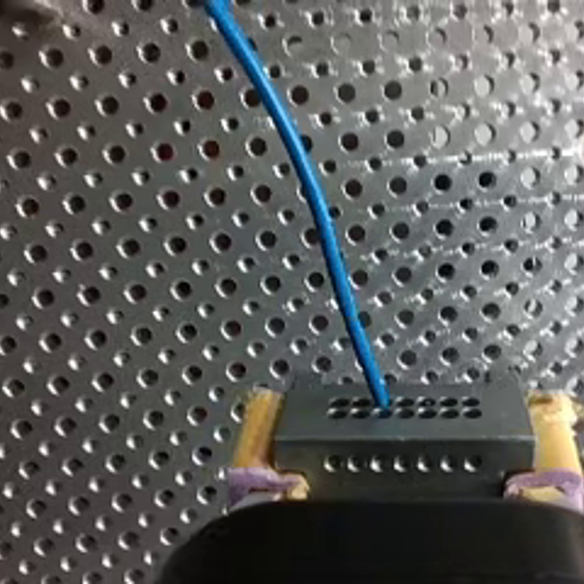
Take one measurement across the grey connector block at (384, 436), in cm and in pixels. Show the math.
True size ≈ 3.7 cm
Edges: (276, 436), (534, 436)
Size in pixels = 534 - 276 = 258 px
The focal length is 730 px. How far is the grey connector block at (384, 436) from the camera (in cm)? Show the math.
Depth = focal length × true size / size in pixels = 730 × 3.7 / 258 = 10.5 cm
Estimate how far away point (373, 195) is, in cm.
31.4
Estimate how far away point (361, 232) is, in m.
0.32
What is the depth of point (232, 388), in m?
0.33
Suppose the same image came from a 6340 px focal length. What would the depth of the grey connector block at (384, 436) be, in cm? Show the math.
Depth = focal length × true size / size in pixels = 6340 × 3.7 / 258 = 90.9 cm
